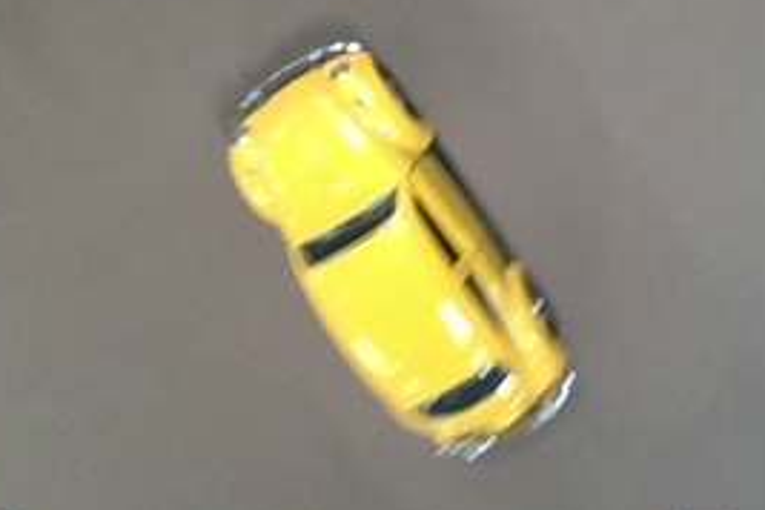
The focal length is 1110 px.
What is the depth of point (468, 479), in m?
0.310
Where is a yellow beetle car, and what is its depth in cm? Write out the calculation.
Position in the image: (422, 296)
Edges: (315, 310), (475, 203)
Size in the image = sqrt((475 - 315)^2 + (310 - 203)^2) = 192 px
Physical size ≈ 4.8 cm
Depth = focal length * physical size / size in the image = 1110 * 4.8 / 192 = 27.8 cm
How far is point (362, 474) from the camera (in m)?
0.314
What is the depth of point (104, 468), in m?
0.326
